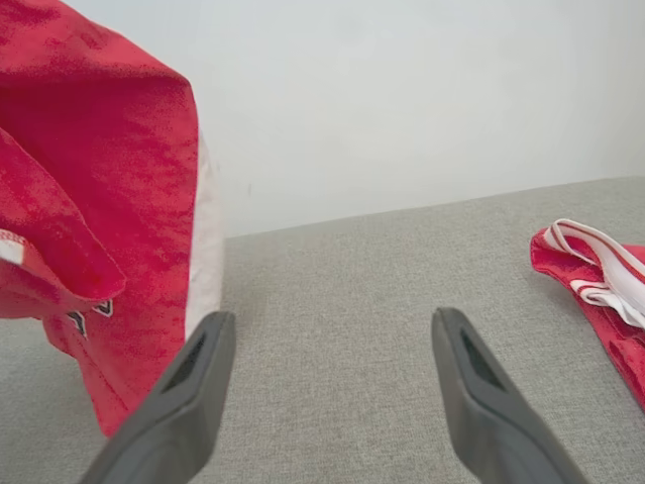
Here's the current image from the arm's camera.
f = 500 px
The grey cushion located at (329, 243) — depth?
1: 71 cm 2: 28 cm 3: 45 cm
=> 3: 45 cm
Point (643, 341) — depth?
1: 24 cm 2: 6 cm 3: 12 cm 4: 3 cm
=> 1: 24 cm
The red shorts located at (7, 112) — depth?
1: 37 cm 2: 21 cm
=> 2: 21 cm
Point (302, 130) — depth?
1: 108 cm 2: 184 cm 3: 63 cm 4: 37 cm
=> 3: 63 cm
